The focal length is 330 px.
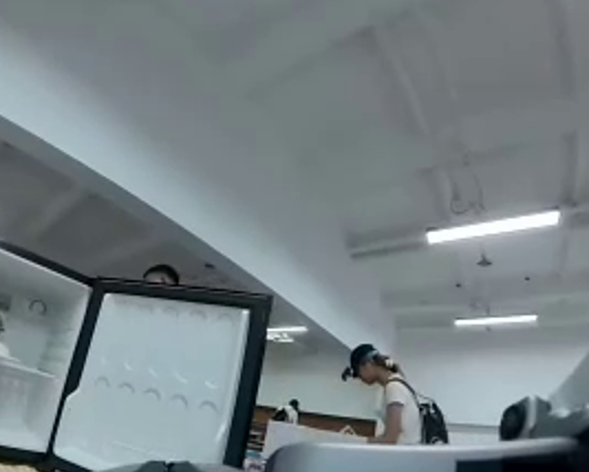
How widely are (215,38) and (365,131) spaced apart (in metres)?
1.642

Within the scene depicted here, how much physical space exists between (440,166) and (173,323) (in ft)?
12.354

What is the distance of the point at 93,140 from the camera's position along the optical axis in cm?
174.8

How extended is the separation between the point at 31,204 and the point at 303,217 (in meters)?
3.149

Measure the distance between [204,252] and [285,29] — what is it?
1.916 metres

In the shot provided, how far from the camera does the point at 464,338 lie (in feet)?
19.464

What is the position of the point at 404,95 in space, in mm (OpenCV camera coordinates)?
(1035, -1258, 3197)

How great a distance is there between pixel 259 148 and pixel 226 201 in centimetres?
86.1

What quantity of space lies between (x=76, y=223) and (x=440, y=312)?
5.736 metres

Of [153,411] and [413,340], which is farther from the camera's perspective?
[413,340]

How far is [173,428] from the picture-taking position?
53.2 cm

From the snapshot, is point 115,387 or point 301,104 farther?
point 301,104

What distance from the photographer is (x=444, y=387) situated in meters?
5.608

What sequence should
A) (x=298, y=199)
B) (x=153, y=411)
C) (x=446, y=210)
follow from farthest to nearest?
(x=446, y=210), (x=298, y=199), (x=153, y=411)

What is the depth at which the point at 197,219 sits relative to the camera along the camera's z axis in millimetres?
2389

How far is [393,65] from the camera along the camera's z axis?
2.960 m

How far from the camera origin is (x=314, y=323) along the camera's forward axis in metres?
3.687

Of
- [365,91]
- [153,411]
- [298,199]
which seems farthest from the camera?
[298,199]

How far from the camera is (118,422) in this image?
526 mm

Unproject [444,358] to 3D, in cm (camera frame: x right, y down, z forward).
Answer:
(272.7, 199.7, 588.6)

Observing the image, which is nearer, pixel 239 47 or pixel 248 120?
pixel 239 47

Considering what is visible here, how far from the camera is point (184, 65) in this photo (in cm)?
268.0

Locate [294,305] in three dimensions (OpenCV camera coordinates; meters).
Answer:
(0.016, 0.676, 3.351)
